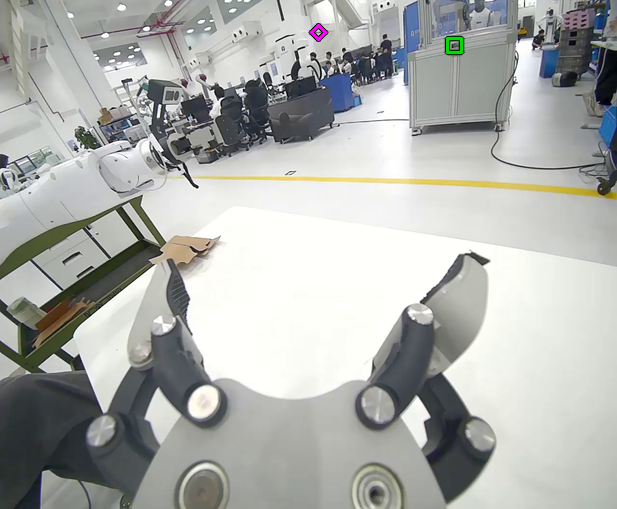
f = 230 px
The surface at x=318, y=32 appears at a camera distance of 5.65 metres.
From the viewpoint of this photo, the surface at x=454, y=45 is 1.82 metres away.
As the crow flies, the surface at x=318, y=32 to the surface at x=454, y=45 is 5.46 metres.
